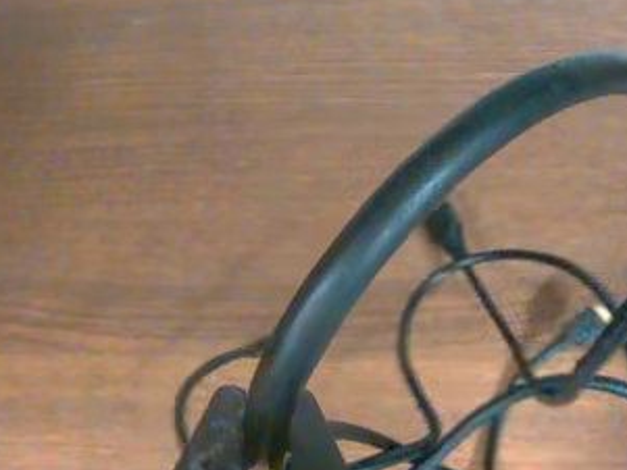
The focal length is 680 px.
Query: am i right that the surface at [317, 28] is further from camera than the surface at [184, 410]
Answer yes or no.
Result: Yes.
Query: If you measured straight from the surface at [473, 3] to the surface at [317, 28] with a ruler, what would you get?
Result: About 0.118 meters, straight-line.
Query: Which one's further back, the surface at [619, 215] or the surface at [473, 3]?
Result: Looks like the surface at [473, 3].
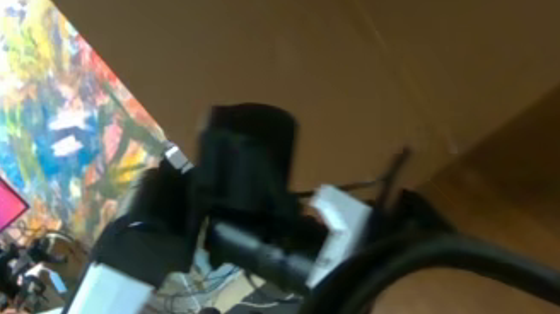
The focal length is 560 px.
Query: am i right that the surface at [14, 120] is further from camera than the surface at [468, 275]
Answer yes or no.
Result: Yes.
Query: If you measured straight from the surface at [531, 210] to the surface at [24, 137] with a ruler, what would you get?
Result: About 1.829 meters, straight-line.
Query: Which one's further back, the surface at [24, 137] or the surface at [326, 154]?
Result: Looks like the surface at [24, 137].
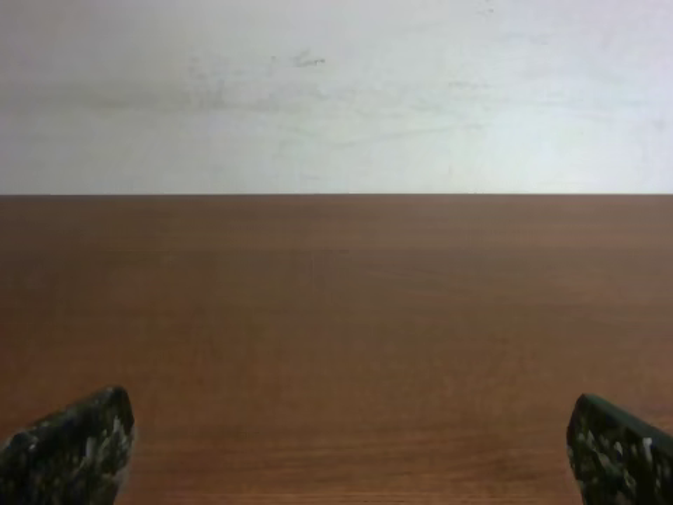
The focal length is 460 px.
Query: am i right that the surface at [49, 132] is further from camera than the surface at [108, 298]
Answer yes or no.
Result: Yes.
Query: If you measured straight from the surface at [49, 132] to the surface at [258, 132] with a ruler, what would you get?
Result: About 0.268 meters, straight-line.
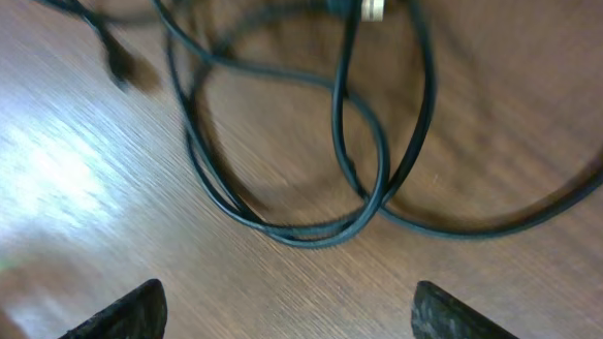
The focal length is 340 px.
Query: If you measured straight from the surface at [275, 5] to the surface at [272, 288] with a ruler, what would you get?
Result: About 0.176 meters, straight-line.
